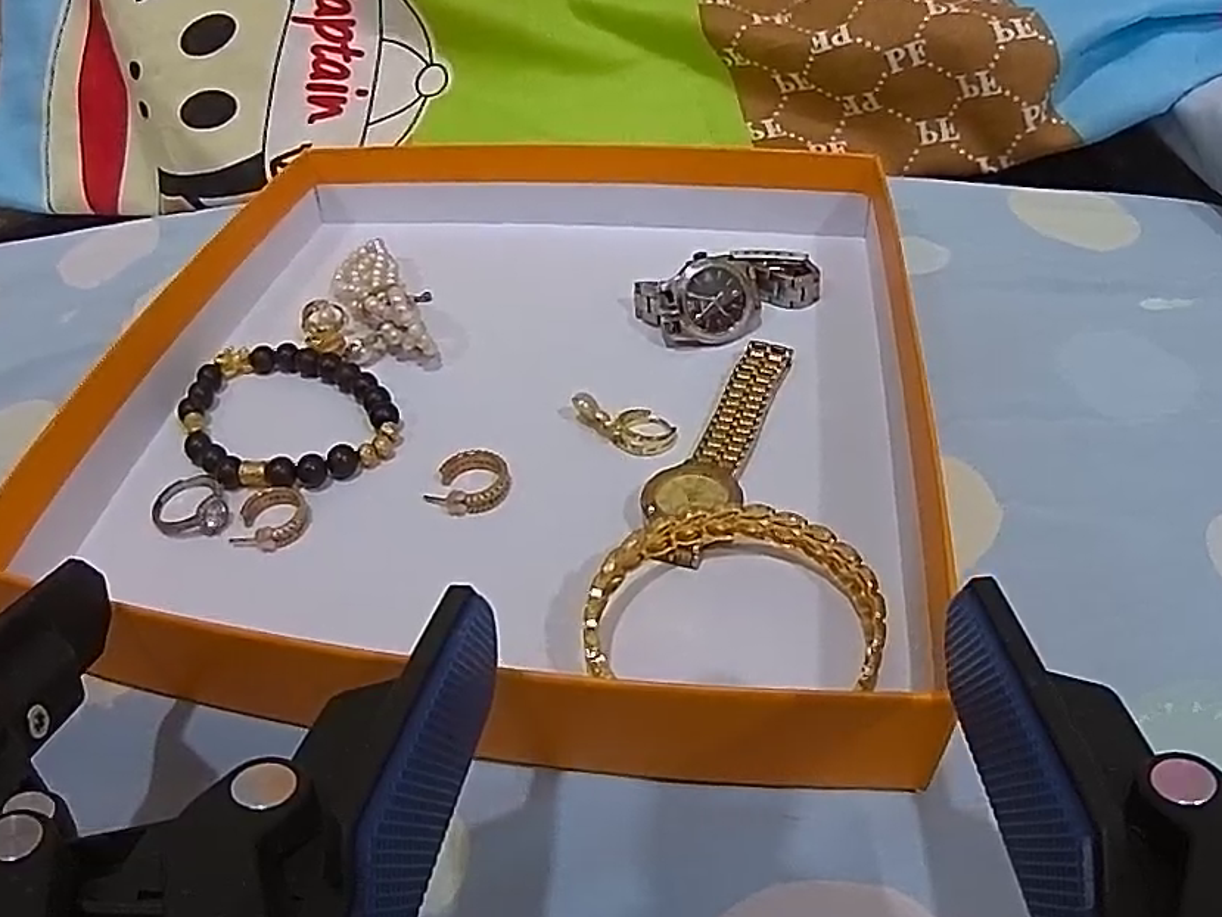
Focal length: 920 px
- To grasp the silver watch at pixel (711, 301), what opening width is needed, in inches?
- 1.0 in
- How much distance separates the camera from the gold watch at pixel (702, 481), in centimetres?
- 20.6 cm
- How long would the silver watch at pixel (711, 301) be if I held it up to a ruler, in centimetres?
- 5.4 cm
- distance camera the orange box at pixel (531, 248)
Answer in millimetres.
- 300 mm
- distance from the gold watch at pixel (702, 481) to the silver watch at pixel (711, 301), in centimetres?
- 6.8 cm
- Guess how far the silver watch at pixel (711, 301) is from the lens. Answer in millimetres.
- 257 mm
